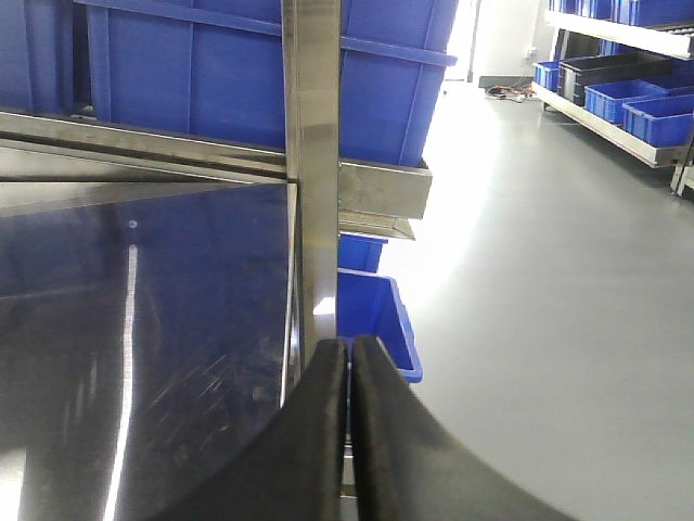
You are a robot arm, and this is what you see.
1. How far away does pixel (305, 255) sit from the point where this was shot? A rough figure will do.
About 714 mm from the camera.
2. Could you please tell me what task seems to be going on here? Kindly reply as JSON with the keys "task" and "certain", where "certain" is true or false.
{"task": "moving around or reaching toward storage shelves, perhaps to handle a container", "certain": false}
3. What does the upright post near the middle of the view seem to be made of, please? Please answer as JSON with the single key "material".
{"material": "metal"}
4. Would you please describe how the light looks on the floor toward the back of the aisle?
The floor toward the back has a bright, washed-out glare.
